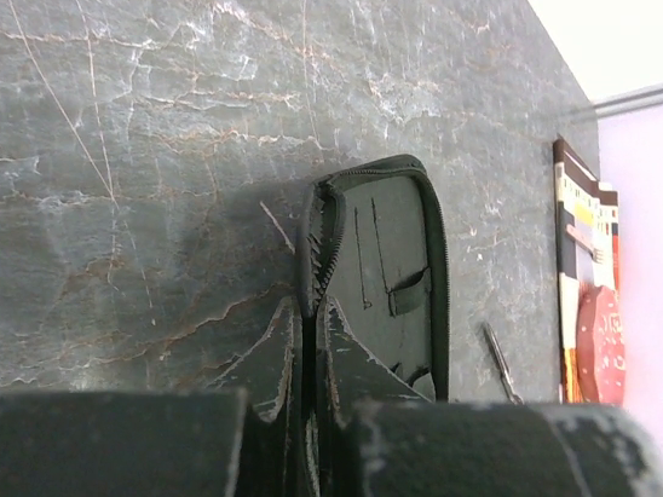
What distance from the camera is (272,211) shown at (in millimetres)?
241

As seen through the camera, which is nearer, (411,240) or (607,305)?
(411,240)

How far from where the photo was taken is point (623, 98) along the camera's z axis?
2.827 feet

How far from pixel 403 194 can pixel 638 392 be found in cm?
76.6

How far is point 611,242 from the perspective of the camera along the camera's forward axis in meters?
0.814

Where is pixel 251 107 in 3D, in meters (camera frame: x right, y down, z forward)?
(-0.040, -0.070, 0.234)

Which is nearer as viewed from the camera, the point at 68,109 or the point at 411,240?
the point at 68,109

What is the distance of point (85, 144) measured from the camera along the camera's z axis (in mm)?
171

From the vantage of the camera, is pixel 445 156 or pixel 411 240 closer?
pixel 411 240

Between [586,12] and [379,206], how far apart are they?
2.010 feet

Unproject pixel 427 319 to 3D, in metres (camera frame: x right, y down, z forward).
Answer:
(0.057, 0.042, 0.282)

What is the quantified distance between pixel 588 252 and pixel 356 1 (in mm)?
576

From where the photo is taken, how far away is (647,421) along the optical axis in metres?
0.779

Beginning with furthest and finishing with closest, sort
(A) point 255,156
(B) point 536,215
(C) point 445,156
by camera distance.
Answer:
(B) point 536,215, (C) point 445,156, (A) point 255,156

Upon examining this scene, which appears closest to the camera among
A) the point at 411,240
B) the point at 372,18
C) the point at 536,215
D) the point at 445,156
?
the point at 411,240

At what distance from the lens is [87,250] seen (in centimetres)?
16.9

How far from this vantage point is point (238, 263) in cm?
22.2

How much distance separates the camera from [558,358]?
0.581m

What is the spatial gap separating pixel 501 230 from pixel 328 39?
274 mm

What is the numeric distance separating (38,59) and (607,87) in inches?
36.32

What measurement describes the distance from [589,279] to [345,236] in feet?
2.071

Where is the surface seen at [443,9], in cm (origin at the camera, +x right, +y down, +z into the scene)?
(9.6, -20.6, 40.8)

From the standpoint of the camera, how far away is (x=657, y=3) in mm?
634
